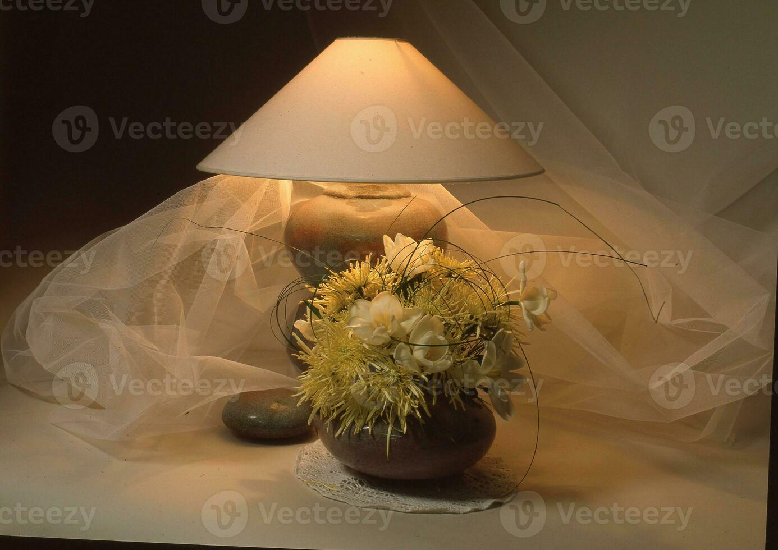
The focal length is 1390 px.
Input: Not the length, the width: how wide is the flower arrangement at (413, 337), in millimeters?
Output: 262 millimeters.
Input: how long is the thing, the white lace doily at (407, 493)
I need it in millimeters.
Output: 237 millimeters.
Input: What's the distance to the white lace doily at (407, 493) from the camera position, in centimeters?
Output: 147.5 centimeters.
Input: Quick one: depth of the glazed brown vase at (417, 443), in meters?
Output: 1.427 meters.
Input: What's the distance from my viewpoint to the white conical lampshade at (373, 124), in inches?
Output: 58.6 inches.
